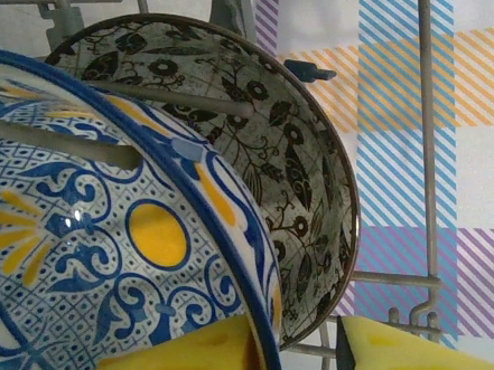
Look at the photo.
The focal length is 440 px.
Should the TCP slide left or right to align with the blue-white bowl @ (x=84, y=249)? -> left
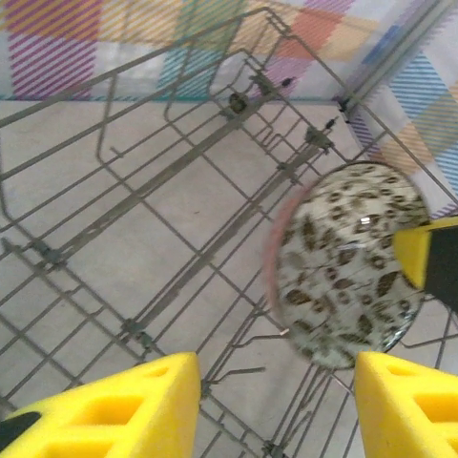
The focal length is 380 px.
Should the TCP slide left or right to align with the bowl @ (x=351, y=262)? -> right
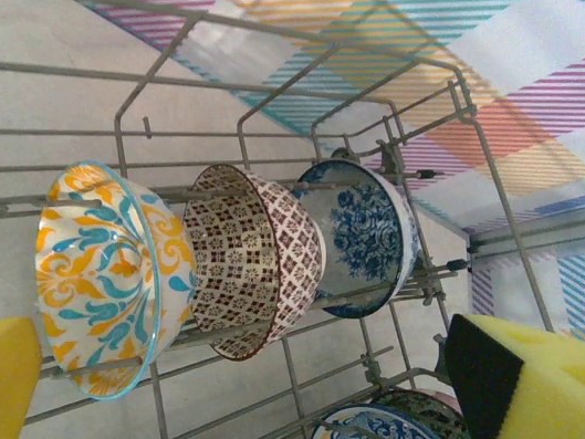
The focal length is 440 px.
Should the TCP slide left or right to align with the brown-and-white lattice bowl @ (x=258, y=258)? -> right
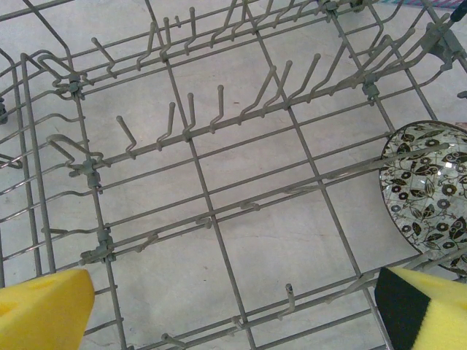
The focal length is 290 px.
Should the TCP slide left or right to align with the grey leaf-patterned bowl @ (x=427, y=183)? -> right
